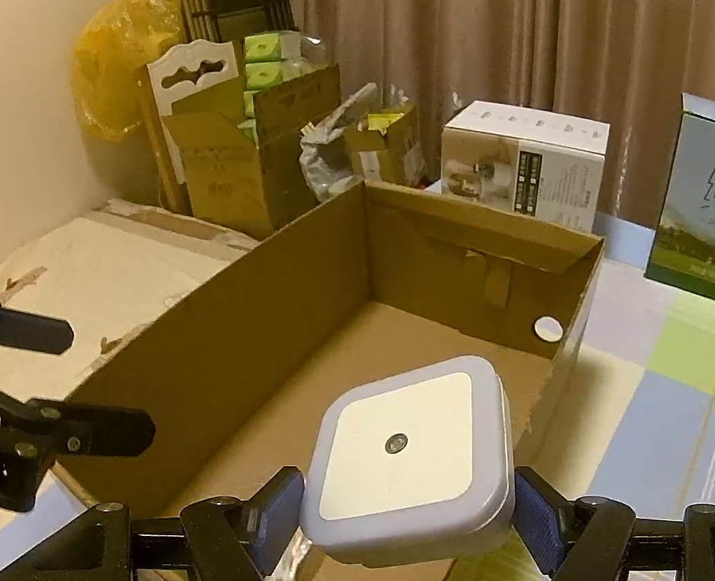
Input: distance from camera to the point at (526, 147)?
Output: roughly 51.3cm
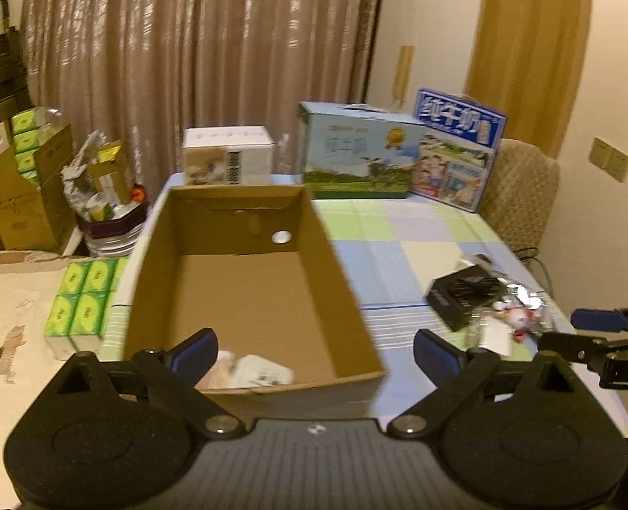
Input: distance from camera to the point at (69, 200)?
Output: roughly 85.9cm
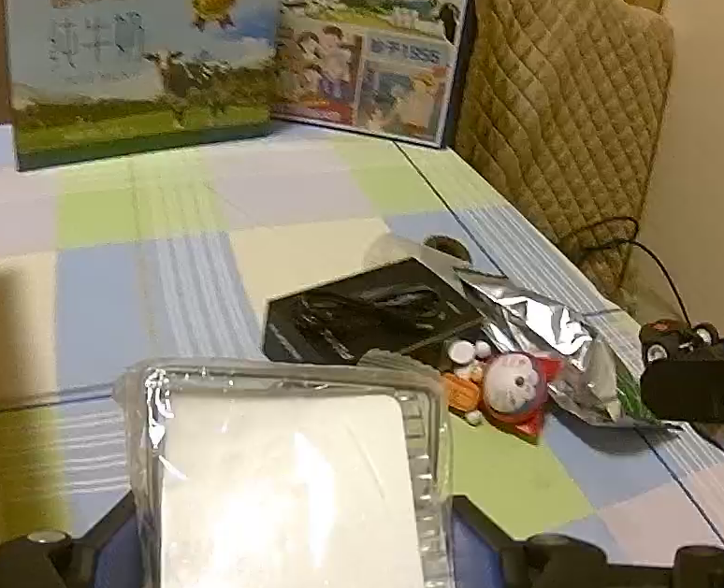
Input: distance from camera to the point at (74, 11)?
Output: roughly 57.0cm
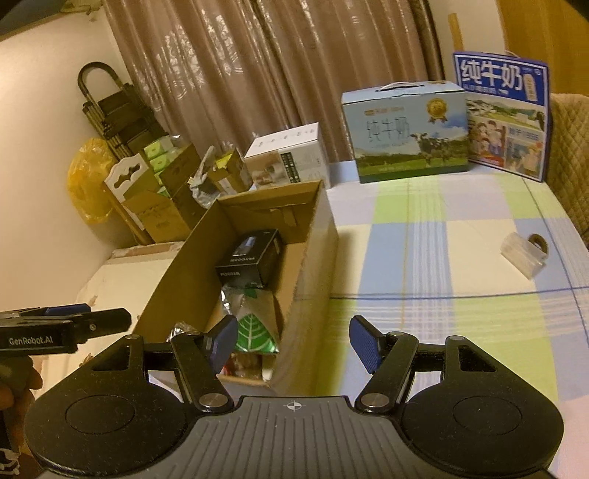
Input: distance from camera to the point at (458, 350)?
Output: roughly 7.4cm
